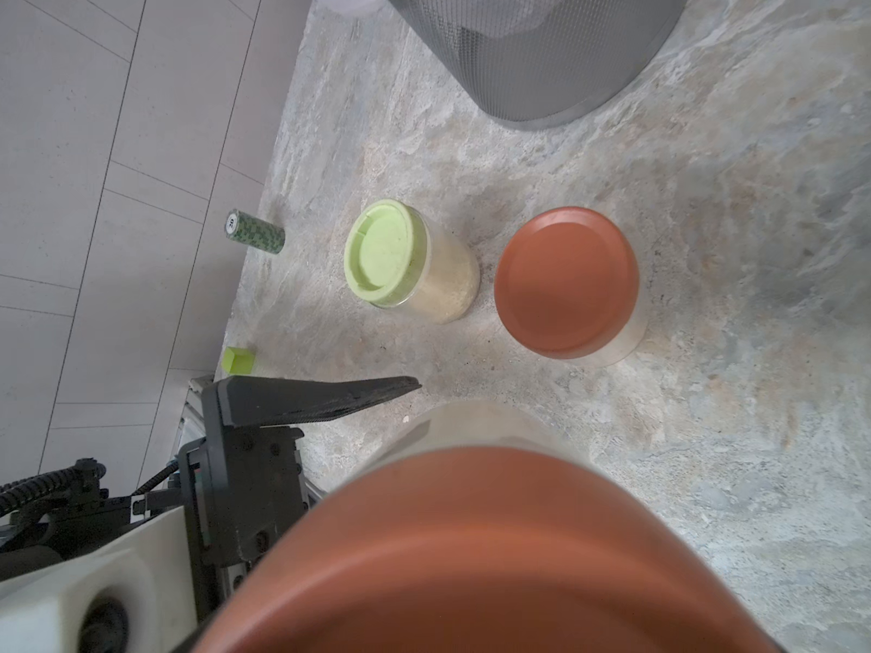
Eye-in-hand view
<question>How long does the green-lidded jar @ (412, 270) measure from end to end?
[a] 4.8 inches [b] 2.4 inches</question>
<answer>a</answer>
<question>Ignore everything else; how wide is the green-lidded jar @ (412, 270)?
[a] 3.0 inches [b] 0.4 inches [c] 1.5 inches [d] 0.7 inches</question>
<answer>a</answer>
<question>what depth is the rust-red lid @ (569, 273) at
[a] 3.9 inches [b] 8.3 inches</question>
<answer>b</answer>
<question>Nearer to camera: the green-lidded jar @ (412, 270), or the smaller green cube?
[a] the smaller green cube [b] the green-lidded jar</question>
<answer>b</answer>
